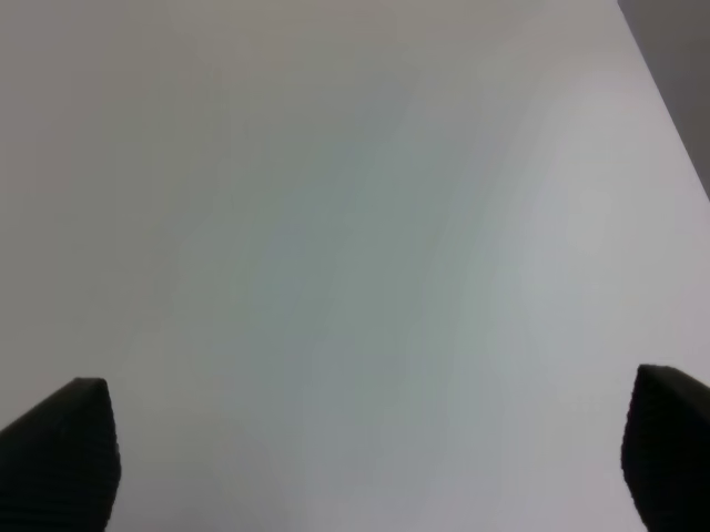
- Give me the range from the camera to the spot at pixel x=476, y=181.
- 0.437 m.
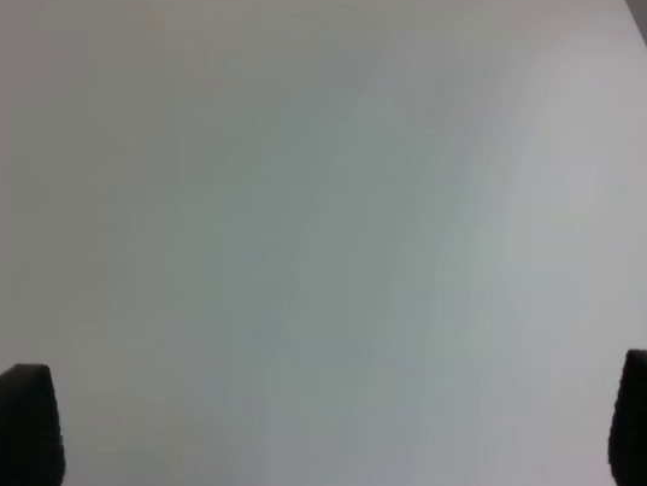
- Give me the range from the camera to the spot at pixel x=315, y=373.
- 0.351 m.
